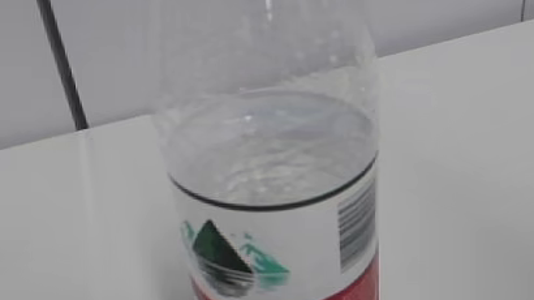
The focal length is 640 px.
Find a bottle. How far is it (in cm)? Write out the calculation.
Location: (266, 118)
Opposite edges: (173, 186), (374, 185)
Apparent span = √((374 - 173)² + (186 - 185)²) = 201 px
Physical span ≈ 5.3 cm
Depth = focal length · physical span / apparent span = 640 · 5.3 / 201 = 16.9 cm
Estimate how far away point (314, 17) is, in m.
0.49
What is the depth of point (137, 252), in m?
0.33
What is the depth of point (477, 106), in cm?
43.9
